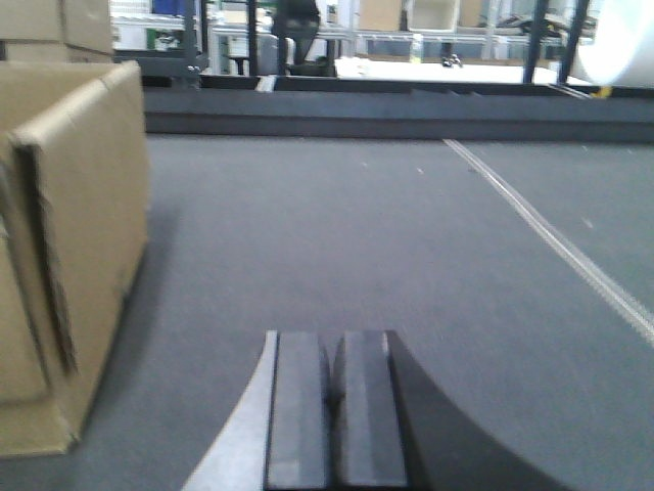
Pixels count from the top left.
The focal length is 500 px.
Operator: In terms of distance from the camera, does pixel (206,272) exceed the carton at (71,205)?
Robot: Yep.
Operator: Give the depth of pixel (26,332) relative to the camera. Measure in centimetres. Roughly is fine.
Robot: 26 centimetres.
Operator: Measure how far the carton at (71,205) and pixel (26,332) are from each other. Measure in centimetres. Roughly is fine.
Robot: 7 centimetres.
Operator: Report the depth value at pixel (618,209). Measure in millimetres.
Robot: 688 millimetres.
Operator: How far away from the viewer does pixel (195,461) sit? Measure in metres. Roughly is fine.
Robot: 0.30 metres.
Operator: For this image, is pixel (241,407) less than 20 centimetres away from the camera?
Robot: Yep.
